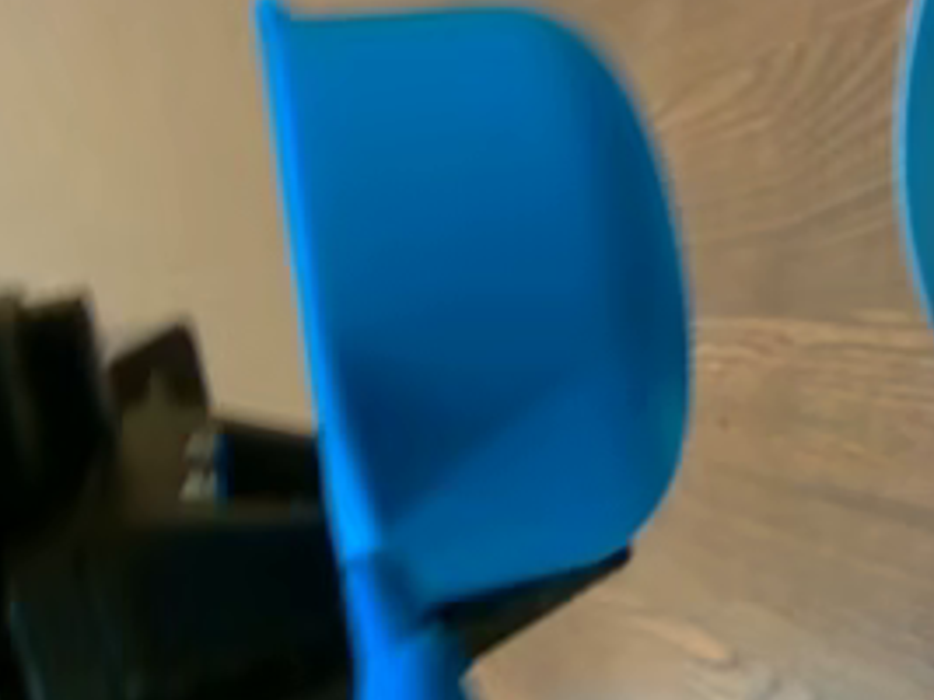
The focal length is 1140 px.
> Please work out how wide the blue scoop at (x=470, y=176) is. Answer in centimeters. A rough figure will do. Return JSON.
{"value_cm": 4}
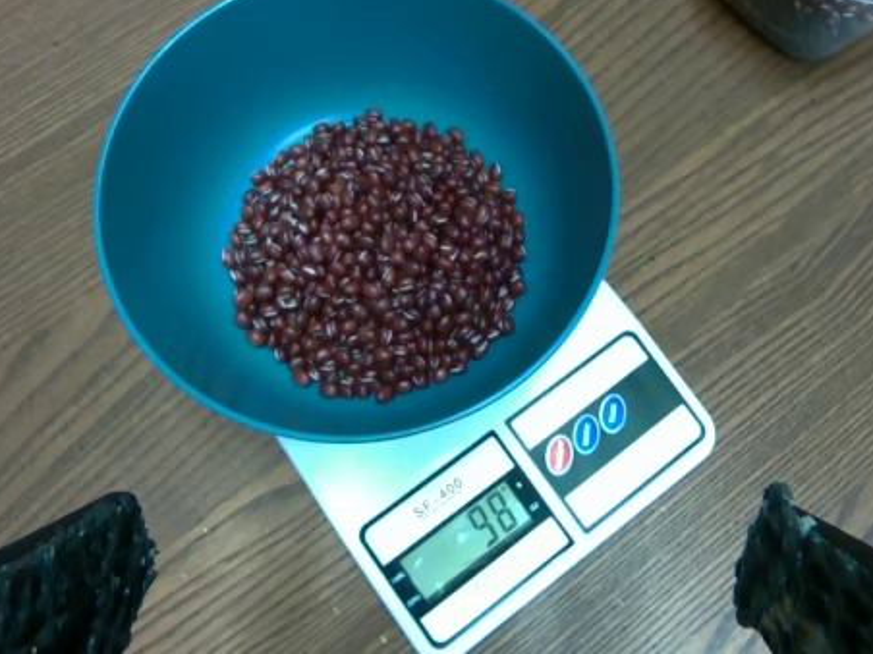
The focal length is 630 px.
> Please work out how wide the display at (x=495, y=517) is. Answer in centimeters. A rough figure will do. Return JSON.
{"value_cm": 2}
